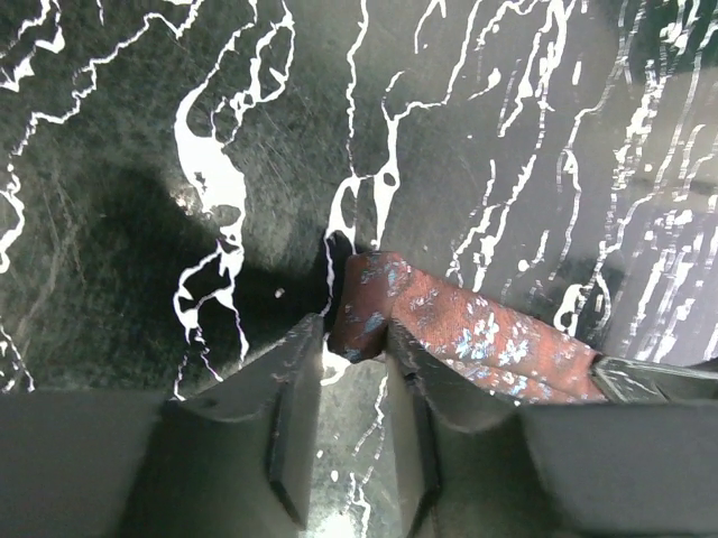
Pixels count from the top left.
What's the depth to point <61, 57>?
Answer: Looks like 10.0 cm.
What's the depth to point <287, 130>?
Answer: Looks like 13.4 cm.
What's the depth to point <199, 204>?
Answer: Looks like 12.4 cm.
